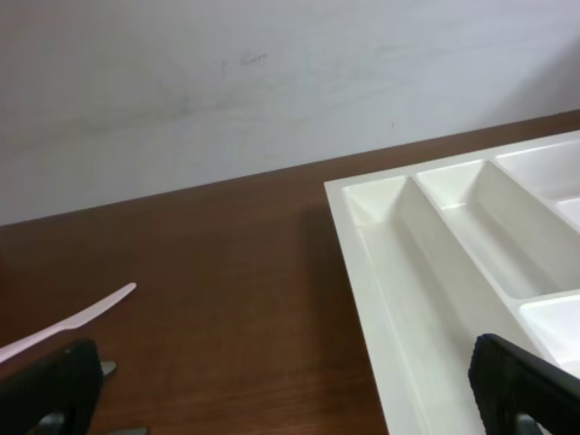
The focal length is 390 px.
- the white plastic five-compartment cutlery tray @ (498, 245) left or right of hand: right
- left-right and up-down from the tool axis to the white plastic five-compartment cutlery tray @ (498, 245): right: 19.5 centimeters / down: 11.1 centimeters
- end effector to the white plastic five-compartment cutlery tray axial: 24.5 centimeters
